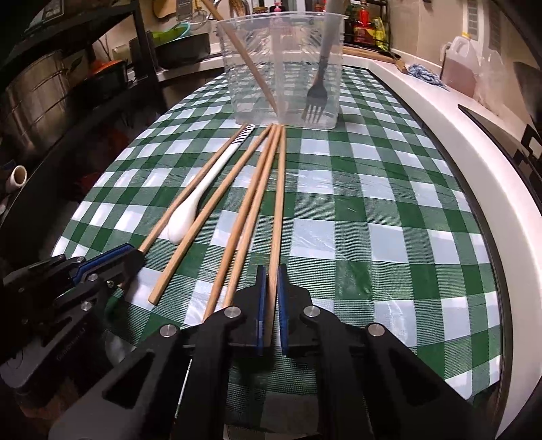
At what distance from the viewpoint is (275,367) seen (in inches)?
3.69

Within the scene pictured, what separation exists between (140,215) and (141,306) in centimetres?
9.2

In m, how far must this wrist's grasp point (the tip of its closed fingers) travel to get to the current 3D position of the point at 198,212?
0.08

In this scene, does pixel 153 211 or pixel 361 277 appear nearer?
pixel 361 277

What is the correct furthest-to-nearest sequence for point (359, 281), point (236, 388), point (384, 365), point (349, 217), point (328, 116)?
point (328, 116)
point (349, 217)
point (359, 281)
point (236, 388)
point (384, 365)

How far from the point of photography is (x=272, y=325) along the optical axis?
10.8 centimetres

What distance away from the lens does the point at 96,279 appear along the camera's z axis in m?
0.09

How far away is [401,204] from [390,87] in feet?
1.37

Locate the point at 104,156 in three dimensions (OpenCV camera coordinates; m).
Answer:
(-0.613, -0.239, 0.555)

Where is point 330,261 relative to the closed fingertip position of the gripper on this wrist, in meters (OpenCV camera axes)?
(0.038, -0.010, 0.003)

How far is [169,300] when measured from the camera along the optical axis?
120 mm

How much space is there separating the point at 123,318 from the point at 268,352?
0.11m

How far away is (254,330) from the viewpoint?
2.82 inches

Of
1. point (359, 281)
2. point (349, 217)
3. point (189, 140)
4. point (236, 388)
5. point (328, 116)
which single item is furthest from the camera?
point (189, 140)

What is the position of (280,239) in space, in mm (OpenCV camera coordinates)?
(7, 13, 146)

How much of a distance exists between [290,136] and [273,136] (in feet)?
0.07

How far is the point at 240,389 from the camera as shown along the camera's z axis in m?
0.09

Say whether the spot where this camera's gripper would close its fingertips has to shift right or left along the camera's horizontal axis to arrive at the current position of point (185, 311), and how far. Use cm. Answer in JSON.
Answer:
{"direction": "left", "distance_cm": 5.5}

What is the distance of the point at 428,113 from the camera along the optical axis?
21.3cm

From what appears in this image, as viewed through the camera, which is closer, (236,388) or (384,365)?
(384,365)

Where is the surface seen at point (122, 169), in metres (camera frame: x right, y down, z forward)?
(-0.210, -0.074, 0.232)

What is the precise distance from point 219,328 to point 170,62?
33.06 inches

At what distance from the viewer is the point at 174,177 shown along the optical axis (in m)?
0.20

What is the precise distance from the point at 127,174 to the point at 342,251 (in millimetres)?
265

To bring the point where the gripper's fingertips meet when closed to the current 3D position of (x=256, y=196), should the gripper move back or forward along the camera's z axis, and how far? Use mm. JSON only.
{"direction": "forward", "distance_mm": 40}

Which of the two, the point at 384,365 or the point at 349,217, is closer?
the point at 384,365

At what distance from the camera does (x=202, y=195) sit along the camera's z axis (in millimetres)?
178
